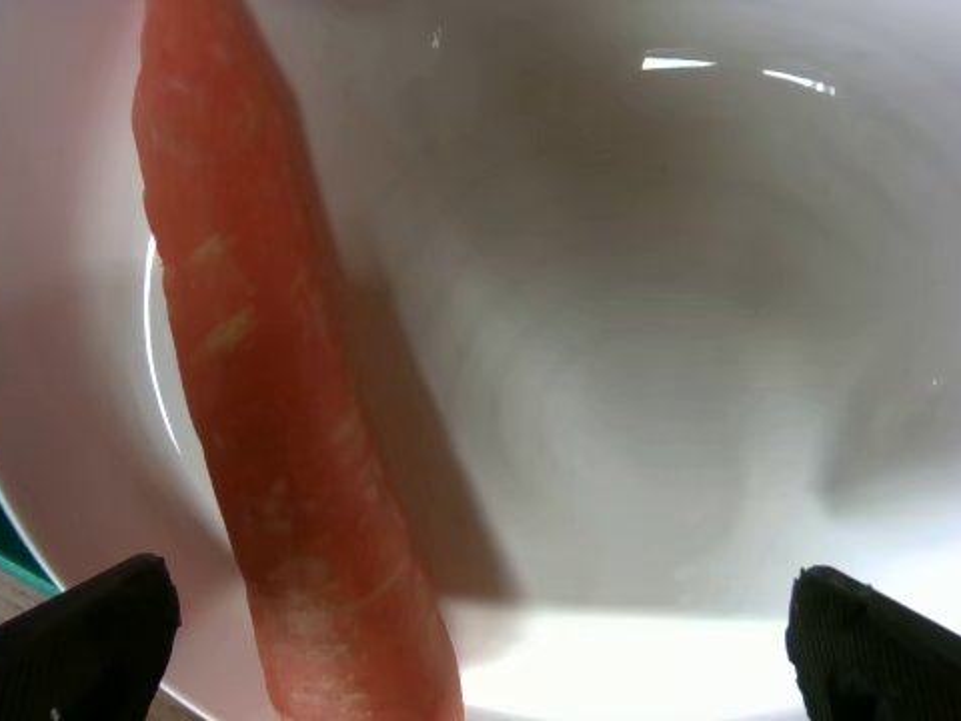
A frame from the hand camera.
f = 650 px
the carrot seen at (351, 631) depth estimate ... 9 centimeters
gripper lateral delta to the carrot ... 2 centimeters left
